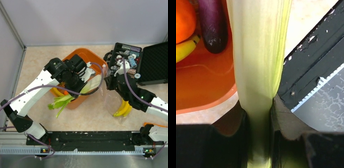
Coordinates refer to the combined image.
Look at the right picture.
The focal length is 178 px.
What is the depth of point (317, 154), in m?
0.033
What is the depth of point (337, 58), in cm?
41.0
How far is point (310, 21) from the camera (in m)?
0.361
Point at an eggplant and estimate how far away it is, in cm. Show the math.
Location: (211, 10)
Endpoints: (199, 14), (224, 10)
Size in pixels = √((224 - 199)² + (14 - 10)²) = 25 px
Physical size ≈ 3.9 cm
Depth = focal length · physical size / size in pixels = 178 · 3.9 / 25 = 27.8 cm
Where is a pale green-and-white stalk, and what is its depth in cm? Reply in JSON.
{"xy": [258, 35], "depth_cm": 8.1}
